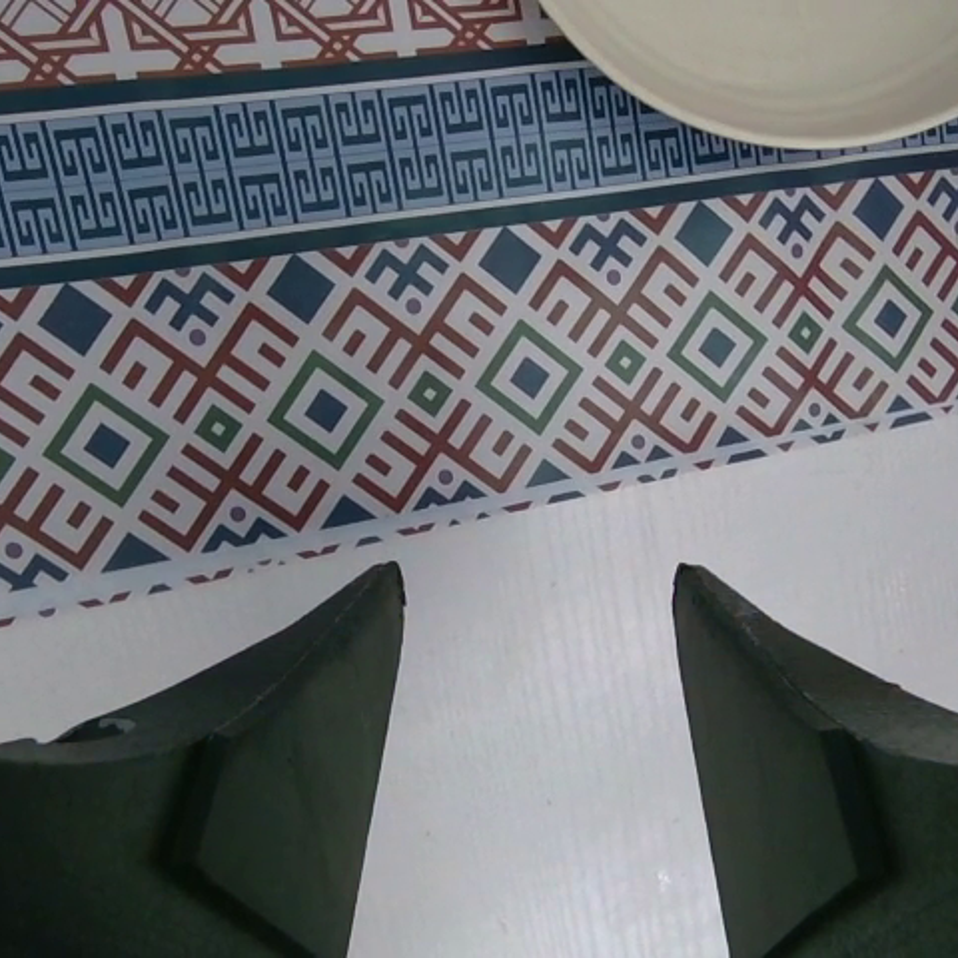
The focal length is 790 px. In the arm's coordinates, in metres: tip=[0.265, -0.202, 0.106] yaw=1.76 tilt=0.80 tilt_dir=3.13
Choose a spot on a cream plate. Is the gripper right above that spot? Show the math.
Cream plate: at (761, 70)
Where the gripper would land: (479, 513)
Gap right in the picture ~ 0.085 m
Gap up in the picture ~ 0.133 m
Picture right, in the arm's axes = (cos(yaw), sin(yaw)) = (cos(1.76), sin(1.76)) = (-0.188, 0.982)
Picture up, in the arm's axes = (-sin(yaw), cos(yaw)) = (-0.982, -0.188)
Move = gap right * picture right + gap up * picture up = 0.085 * (-0.188, 0.982) + 0.133 * (-0.982, -0.188) = (-0.147, 0.058) m
New position = tip + move = (0.265, -0.202) + (-0.147, 0.058) = (0.118, -0.144) m
Distance to move = sqrt((-0.147)**2 + 0.058**2) = 0.158 m
Lined up (within 0.02 m)? 0.158 >= 0.02, so no
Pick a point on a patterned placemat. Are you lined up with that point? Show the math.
Patterned placemat: at (152, 410)
Where the gripper would land: (479, 513)
Gap right in the picture ~ -0.093 m
Gap up in the picture ~ 0.033 m
Picture right, in the arm's axes = (cos(yaw), sin(yaw)) = (cos(1.76), sin(1.76)) = (-0.188, 0.982)
Picture up, in the arm's axes = (-sin(yaw), cos(yaw)) = (-0.982, -0.188)
Move = gap right * picture right + gap up * picture up = -0.093 * (-0.188, 0.982) + 0.033 * (-0.982, -0.188) = (-0.015, -0.098) m
New position = tip + move = (0.265, -0.202) + (-0.015, -0.098) = (0.250, -0.300) m
Distance to move = sqrt((-0.015)**2 + (-0.098)**2) = 0.099 m
Lined up (within 0.02 m)? 0.099 >= 0.02, so no
